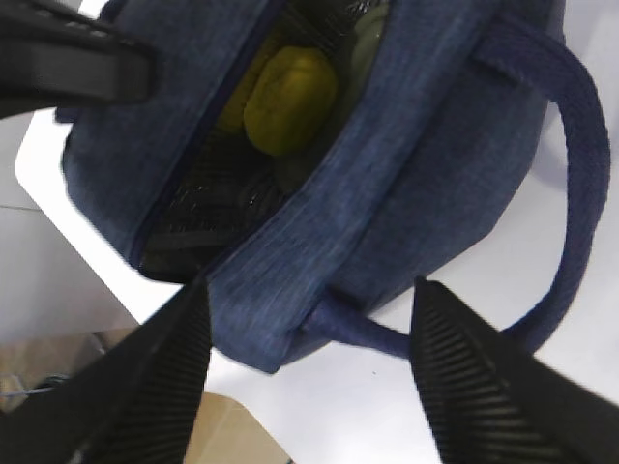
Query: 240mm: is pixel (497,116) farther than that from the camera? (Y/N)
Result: N
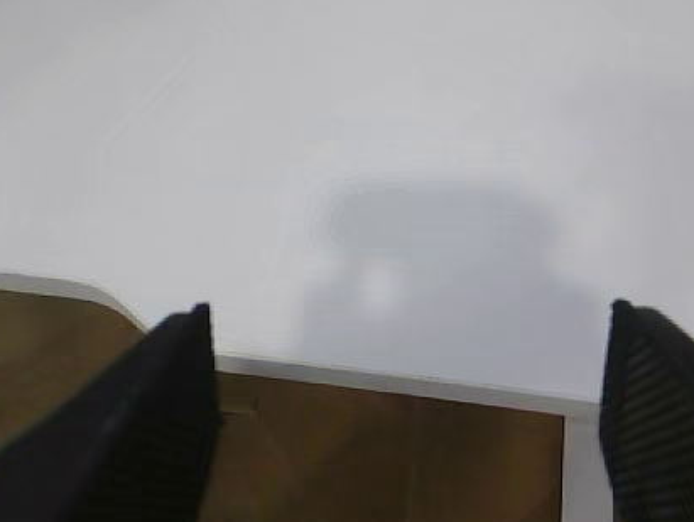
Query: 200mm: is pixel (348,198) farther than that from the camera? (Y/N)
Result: Y
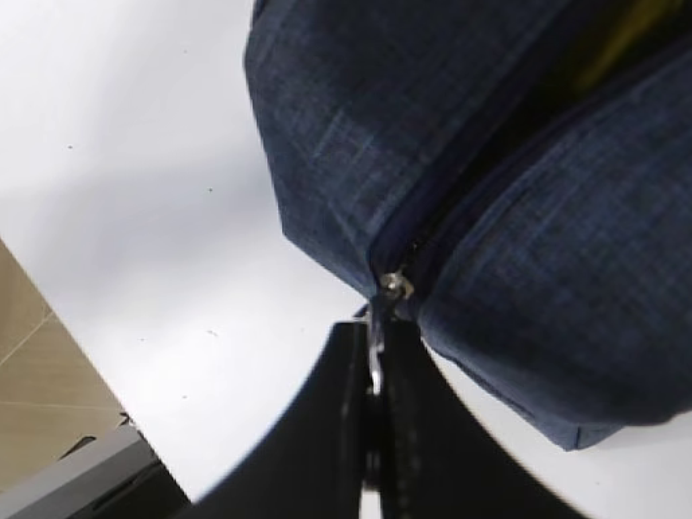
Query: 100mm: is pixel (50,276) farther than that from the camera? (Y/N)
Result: Y
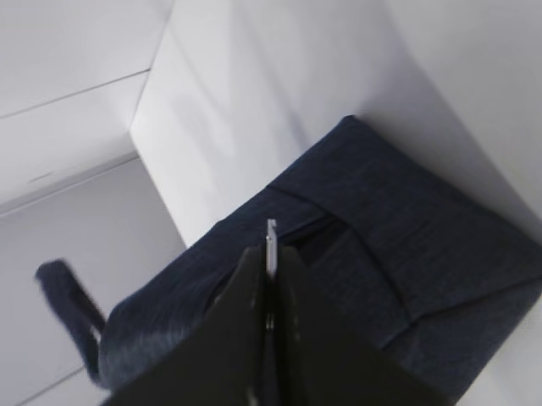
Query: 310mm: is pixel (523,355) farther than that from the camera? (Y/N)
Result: N
